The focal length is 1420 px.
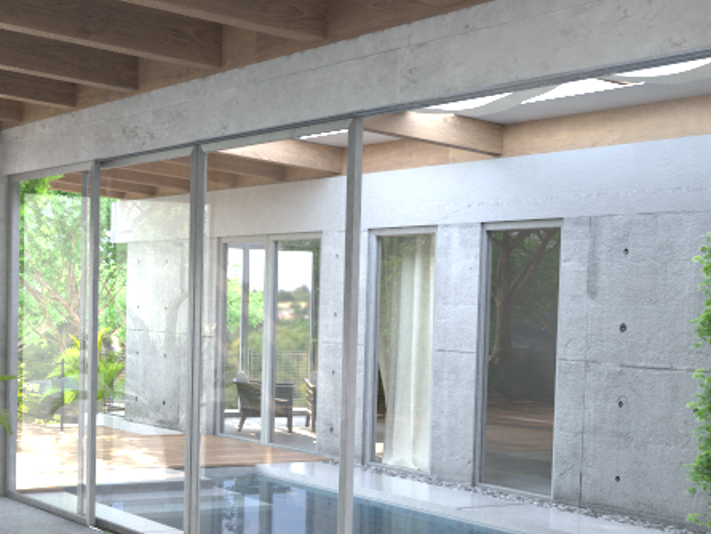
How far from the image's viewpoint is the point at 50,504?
11.1 meters

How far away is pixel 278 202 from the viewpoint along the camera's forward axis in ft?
27.7

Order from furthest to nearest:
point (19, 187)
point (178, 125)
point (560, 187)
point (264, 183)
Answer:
point (560, 187) → point (19, 187) → point (178, 125) → point (264, 183)

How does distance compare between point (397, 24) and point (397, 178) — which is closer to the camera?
point (397, 24)

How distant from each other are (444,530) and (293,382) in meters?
3.46

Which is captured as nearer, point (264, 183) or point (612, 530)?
point (264, 183)

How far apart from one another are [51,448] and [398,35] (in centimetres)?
530

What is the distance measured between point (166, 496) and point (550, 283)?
4.57 metres

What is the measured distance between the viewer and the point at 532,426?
42.0ft

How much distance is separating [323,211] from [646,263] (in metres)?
4.42

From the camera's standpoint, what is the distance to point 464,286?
44.6ft

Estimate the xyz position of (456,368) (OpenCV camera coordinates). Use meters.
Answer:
(0.96, 0.97, 13.63)

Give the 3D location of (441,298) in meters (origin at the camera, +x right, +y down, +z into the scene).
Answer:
(0.83, 0.31, 13.86)

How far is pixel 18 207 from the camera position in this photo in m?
11.8

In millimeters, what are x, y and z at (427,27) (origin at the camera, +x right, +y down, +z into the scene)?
(340, -1148, 7047)

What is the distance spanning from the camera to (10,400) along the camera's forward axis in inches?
467

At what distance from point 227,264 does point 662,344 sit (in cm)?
417

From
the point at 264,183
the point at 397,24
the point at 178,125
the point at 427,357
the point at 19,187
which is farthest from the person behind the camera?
the point at 427,357

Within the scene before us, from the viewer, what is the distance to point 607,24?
6.06 meters

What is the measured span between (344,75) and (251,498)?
266 cm

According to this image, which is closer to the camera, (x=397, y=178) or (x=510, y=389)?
(x=510, y=389)

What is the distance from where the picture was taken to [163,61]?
8.68 meters

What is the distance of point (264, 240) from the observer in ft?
28.2
